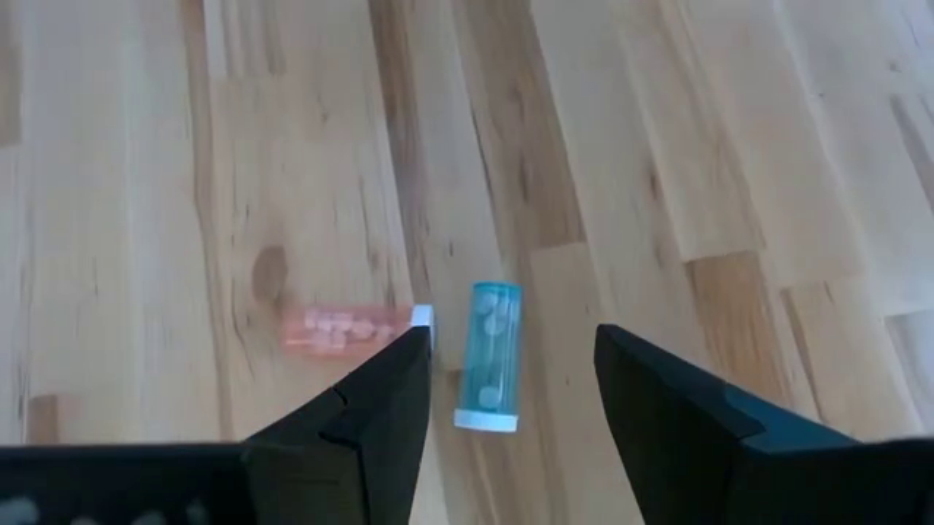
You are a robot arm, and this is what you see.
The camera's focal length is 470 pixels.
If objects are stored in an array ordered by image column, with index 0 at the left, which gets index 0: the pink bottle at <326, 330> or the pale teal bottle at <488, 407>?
The pink bottle.
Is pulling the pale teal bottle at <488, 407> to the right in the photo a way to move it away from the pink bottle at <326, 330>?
Yes.
